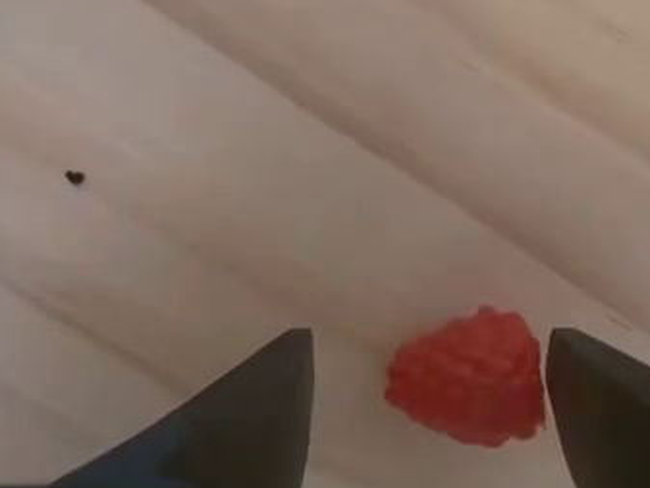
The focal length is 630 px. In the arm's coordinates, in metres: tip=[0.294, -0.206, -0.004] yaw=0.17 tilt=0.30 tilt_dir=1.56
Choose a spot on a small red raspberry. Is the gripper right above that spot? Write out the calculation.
Small red raspberry: at (471, 379)
Where the gripper would land: (440, 347)
Offset right in the image ≈ 0.005 m
Offset up in the image ≈ -0.004 m
Image right, in the arm's axes = (cos(yaw), sin(yaw)) = (cos(0.17), sin(0.17)) = (0.986, 0.169)
Image up, in the arm's axes = (-sin(yaw), cos(yaw)) = (-0.169, 0.986)
Move = offset right · image right + offset up · image up = 0.005 · (0.986, 0.169) + (-0.004) · (-0.169, 0.986) = (0.006, -0.003) m
Target = tip + move = (0.294, -0.206) + (0.006, -0.003) = (0.300, -0.209) m
Length of the move = √(0.006² + (-0.003)²) = 0.007 m
Lined up (within 0.02 m)? 0.007 < 0.02, so yes
